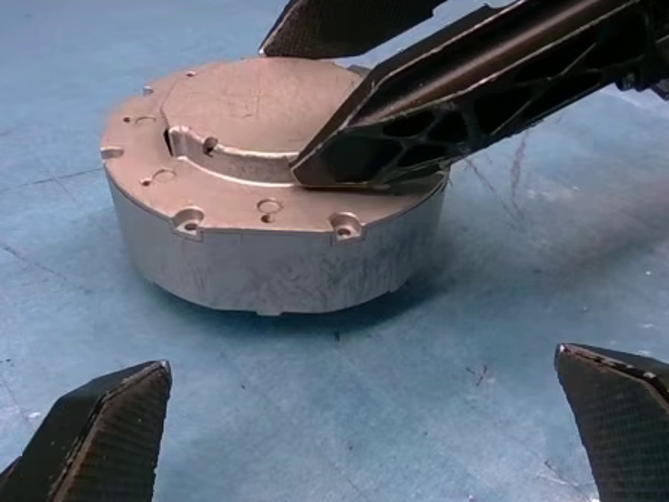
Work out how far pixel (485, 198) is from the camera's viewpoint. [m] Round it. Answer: 0.21 meters
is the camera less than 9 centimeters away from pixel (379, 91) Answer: no
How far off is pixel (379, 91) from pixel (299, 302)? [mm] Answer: 49 millimeters
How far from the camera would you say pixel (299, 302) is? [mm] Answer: 134 millimeters
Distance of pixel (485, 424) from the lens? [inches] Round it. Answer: 5 inches
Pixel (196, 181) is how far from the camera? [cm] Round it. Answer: 14 centimeters
